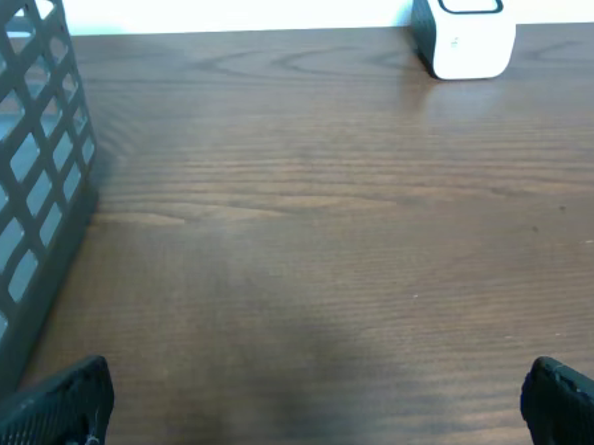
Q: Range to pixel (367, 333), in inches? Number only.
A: 9.8
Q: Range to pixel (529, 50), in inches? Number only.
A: 20.4
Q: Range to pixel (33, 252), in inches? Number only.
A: 9.0
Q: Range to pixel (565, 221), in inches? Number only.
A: 12.3
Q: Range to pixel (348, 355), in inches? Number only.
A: 9.5
